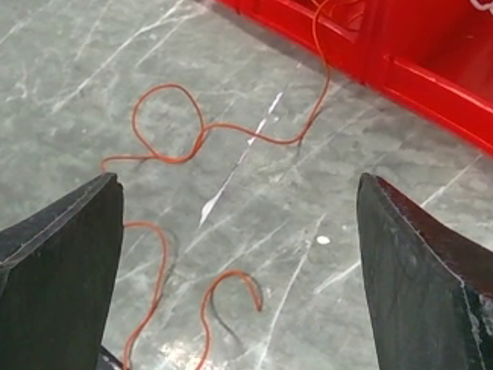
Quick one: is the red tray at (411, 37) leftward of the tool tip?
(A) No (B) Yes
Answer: (A) No
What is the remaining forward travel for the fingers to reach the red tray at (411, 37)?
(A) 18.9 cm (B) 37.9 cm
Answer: (A) 18.9 cm
